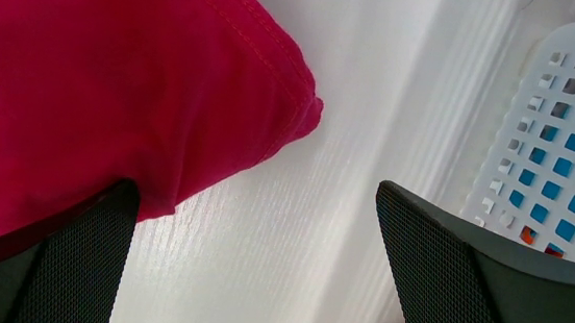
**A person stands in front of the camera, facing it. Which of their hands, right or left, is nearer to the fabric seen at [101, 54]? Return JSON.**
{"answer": "right"}

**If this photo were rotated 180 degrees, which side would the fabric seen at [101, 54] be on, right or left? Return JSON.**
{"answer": "right"}

